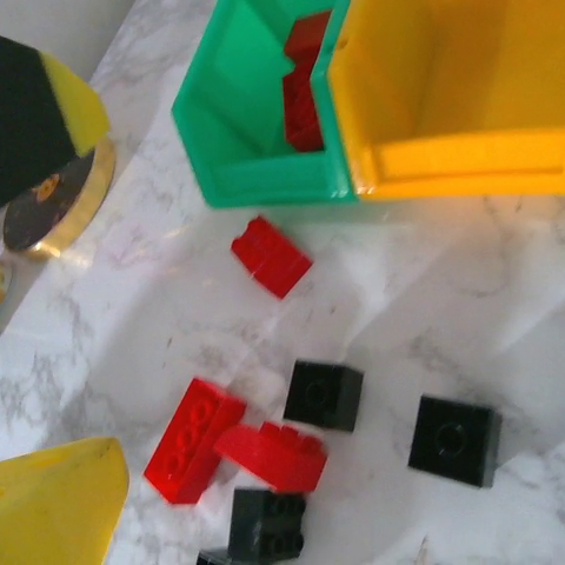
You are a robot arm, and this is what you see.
With the yellow-orange bin at column 465, row 97 as reference, answer right or left: where is the red lego at column 180, row 470 in the image?

left

At a 2 cm opening, is the red lego at column 180, row 470 narrow enough for the gripper fingers? (Y/N)

N

If the robot picked up the yellow-orange bin at column 465, row 97, which way would it have to carry it in the image to reach the red lego at column 180, row 470, down or up?

down

